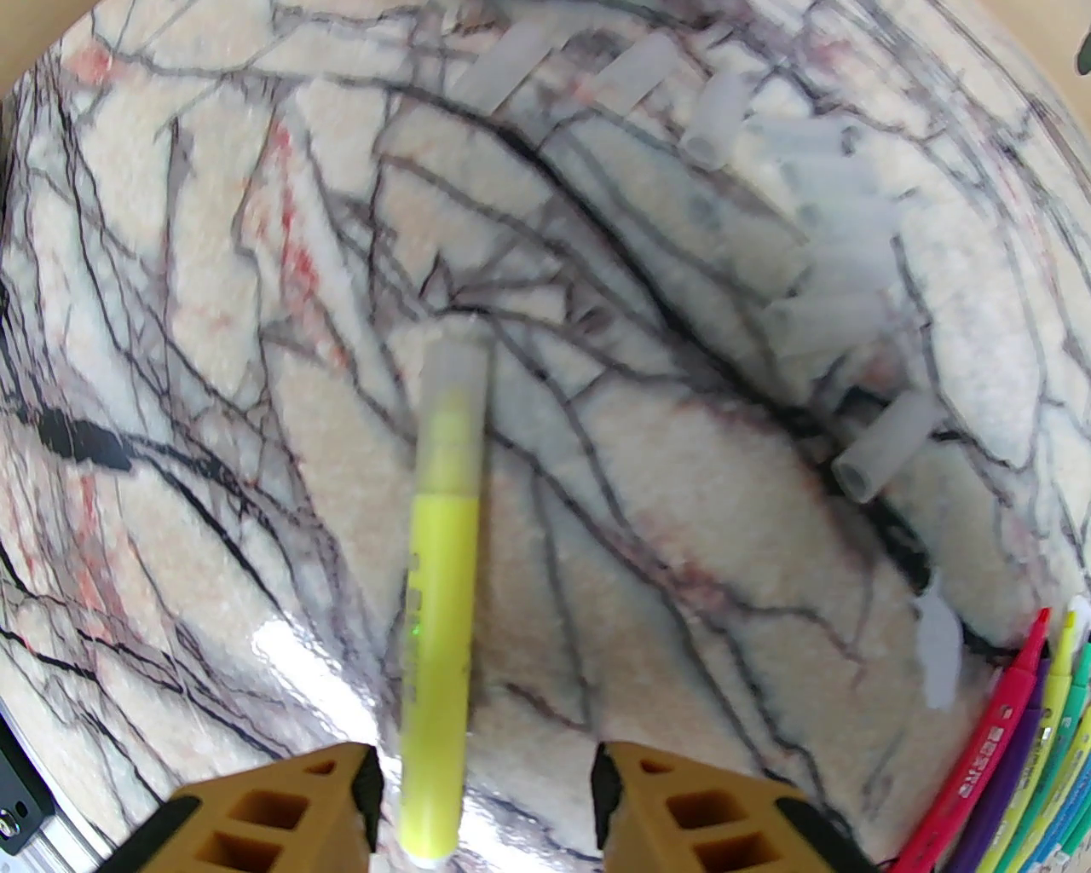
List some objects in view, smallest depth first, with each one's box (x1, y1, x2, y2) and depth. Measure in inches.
1. yellow highlighter: [398, 334, 489, 869]; 4.9 in
2. white plastic piece: [916, 575, 963, 711]; 5.0 in
3. translucent plastic cap: [417, 335, 489, 497]; 5.2 in
4. white plastic piece: [832, 390, 944, 504]; 5.3 in
5. white plastic piece: [759, 293, 889, 359]; 5.6 in
6. white plastic piece: [804, 240, 898, 295]; 5.7 in
7. white plastic piece: [799, 196, 898, 246]; 5.8 in
8. white plastic piece: [780, 154, 878, 202]; 5.9 in
9. white plastic piece: [744, 115, 846, 158]; 6.0 in
10. white plastic piece: [680, 71, 749, 171]; 6.0 in
11. white plastic piece: [587, 32, 678, 116]; 6.1 in
12. white plastic piece: [449, 21, 551, 114]; 6.2 in

